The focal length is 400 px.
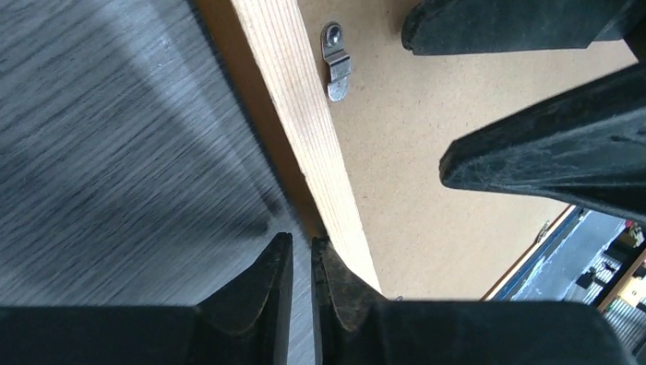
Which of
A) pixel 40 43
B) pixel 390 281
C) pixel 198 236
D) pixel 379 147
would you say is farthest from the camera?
pixel 390 281

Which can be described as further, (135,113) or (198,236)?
(198,236)

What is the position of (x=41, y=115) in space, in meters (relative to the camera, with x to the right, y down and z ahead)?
(-0.060, -0.014, 0.082)

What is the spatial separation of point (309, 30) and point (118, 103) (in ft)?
0.169

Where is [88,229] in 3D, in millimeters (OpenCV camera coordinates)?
(-62, 12, 101)

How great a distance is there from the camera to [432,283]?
25.5 cm

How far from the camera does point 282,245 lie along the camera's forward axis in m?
0.127

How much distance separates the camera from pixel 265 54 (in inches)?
3.45

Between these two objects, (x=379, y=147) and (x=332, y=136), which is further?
(x=379, y=147)

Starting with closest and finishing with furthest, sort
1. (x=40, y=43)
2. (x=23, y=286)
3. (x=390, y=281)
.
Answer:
(x=40, y=43)
(x=23, y=286)
(x=390, y=281)

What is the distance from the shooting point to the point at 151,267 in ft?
0.397

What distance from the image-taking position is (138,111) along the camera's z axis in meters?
0.096

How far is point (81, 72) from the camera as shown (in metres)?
0.083

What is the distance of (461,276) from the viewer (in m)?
0.287

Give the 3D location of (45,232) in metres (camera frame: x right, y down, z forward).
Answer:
(-0.068, 0.012, 0.094)

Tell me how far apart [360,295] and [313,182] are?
0.137 ft

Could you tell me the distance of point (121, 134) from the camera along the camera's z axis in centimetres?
9.5

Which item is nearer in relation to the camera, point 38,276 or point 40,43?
point 40,43

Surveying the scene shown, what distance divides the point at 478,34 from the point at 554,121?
0.167 feet

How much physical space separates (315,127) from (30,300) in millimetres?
88

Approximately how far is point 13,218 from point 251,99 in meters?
0.063

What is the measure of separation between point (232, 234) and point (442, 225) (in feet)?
0.424

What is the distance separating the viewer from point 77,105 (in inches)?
3.37
